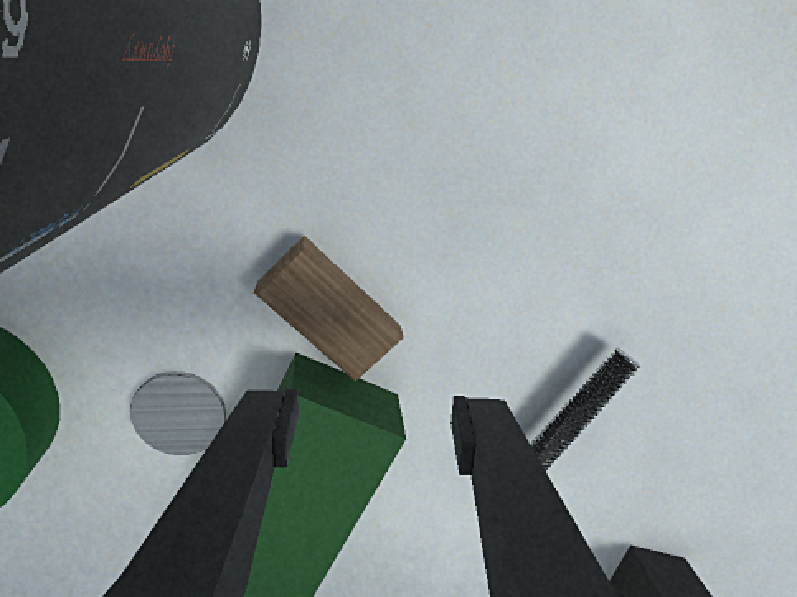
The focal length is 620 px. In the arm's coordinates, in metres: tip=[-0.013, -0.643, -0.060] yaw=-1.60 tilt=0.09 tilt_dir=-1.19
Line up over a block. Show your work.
Block: pixel (329, 309)
Spot straight below the gripper: (365, 325)
Gap right in the picture ≈ -0.008 m
Gap up in the picture ≈ 0.004 m
Picture right, in the arm's axes = (cos(yaw), sin(yaw)) = (cos(-1.60), sin(-1.60)) = (-0.029, -1.000)
Picture up, in the arm's axes = (-sin(yaw), cos(yaw)) = (1.000, -0.029)
Move = gap right * picture right + gap up * picture up = -0.008 * (-0.029, -1.000) + 0.004 * (1.000, -0.029) = (0.004, 0.008) m
Goal = tip + move = (-0.013, -0.643) + (0.004, 0.008) = (-0.009, -0.635) m
Length of the move = sqrt(0.004^2 + 0.008^2) = 0.009 m
Lined up before the move (within 0.02 m)? 0.009 < 0.02, so yes
